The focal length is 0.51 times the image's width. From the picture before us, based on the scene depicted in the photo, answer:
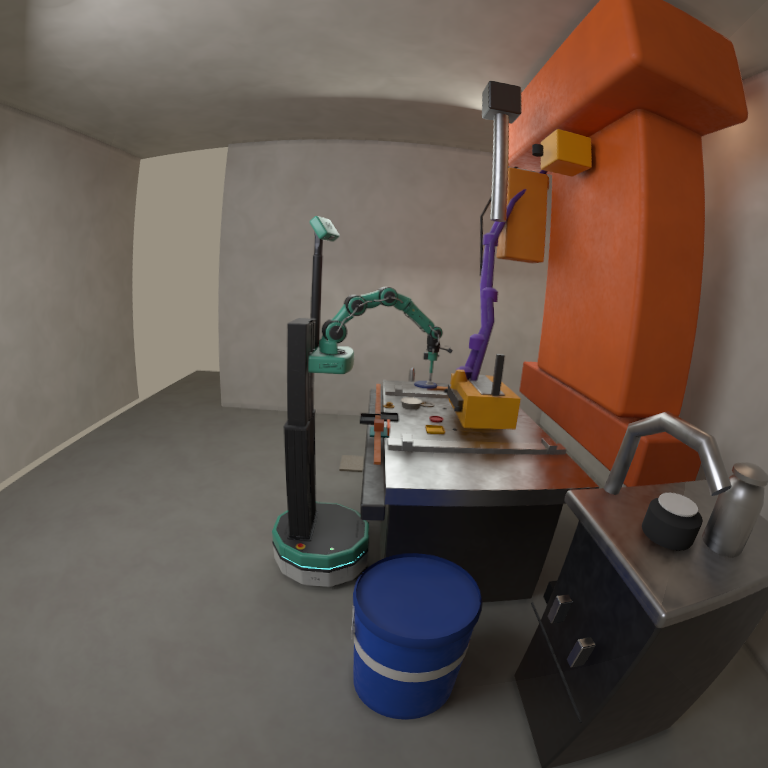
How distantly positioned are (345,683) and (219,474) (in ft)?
7.026

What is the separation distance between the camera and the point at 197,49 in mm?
1744

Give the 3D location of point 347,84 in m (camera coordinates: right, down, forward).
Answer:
(-0.293, -2.406, 2.494)

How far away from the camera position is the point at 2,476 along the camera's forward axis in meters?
2.187

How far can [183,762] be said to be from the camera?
31.89 inches

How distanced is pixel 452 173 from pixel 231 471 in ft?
12.612

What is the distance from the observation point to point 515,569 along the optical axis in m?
1.789

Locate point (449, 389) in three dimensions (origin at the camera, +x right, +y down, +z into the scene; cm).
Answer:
(40.1, 3.4, 237.1)

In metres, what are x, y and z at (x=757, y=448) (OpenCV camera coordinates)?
(2.089, 0.361, 1.457)

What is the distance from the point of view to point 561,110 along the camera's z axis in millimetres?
1649

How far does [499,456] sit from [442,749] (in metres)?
1.354

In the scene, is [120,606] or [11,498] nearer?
[120,606]

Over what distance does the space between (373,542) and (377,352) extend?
2.525 meters

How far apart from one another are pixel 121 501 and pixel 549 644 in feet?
9.446

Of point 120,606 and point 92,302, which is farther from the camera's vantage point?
point 92,302

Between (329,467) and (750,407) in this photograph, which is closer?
(750,407)

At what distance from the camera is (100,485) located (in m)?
2.534

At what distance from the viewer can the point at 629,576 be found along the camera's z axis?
742 millimetres

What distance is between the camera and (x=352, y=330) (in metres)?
4.412

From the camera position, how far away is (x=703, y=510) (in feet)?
3.143

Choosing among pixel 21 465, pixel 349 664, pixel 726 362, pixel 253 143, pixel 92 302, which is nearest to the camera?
pixel 349 664

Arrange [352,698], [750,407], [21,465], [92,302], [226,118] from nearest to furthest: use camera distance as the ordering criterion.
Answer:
[352,698], [750,407], [21,465], [226,118], [92,302]

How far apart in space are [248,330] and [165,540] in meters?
2.823
